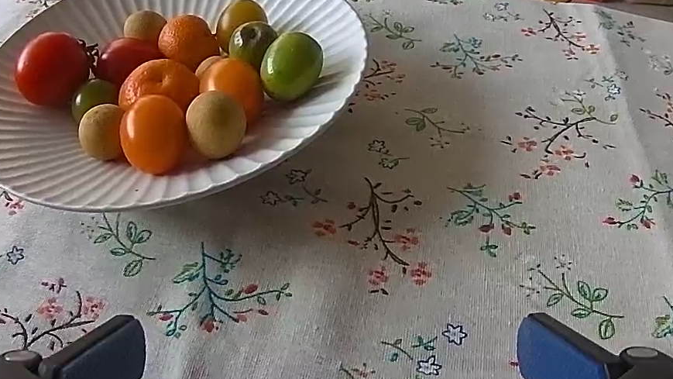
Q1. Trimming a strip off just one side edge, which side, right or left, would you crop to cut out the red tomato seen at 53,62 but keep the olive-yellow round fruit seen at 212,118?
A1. left

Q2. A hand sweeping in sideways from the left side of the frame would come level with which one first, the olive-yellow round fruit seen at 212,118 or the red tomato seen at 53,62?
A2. the red tomato

